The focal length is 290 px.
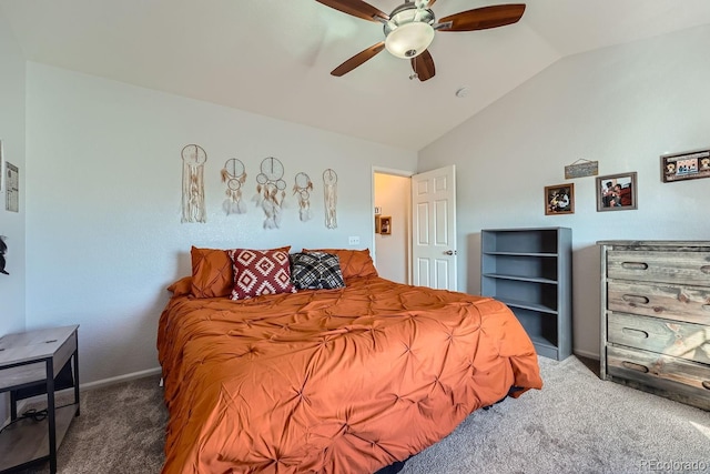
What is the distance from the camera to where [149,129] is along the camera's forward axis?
245cm

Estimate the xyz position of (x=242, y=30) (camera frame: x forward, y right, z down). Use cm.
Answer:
(209, -81, -149)

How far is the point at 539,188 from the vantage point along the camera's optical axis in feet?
10.0

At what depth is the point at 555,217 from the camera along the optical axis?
9.62 ft

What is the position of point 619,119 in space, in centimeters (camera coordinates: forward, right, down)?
(254, 231, -103)

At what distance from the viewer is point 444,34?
2.34 meters

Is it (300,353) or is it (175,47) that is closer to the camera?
(300,353)

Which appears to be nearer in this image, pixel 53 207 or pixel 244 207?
pixel 53 207

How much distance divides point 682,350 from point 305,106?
353 cm

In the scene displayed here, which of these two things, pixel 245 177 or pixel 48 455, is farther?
pixel 245 177

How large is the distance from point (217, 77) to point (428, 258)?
3.06 m

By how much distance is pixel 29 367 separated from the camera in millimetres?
1380

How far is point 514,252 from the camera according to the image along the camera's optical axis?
3102mm

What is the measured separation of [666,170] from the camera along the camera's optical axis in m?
2.32

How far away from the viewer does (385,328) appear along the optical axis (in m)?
1.35

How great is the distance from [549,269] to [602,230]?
0.58m

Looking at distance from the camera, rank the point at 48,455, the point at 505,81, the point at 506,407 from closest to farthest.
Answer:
the point at 48,455
the point at 506,407
the point at 505,81

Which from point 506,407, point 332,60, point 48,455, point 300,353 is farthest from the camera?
point 332,60

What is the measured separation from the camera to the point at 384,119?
3.38 meters

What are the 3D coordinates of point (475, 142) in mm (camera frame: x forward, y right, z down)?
(3590, 1488, -1165)

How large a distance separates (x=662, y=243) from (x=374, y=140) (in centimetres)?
288

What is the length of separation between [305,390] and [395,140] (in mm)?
3445

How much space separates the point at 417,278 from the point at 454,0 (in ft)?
9.97
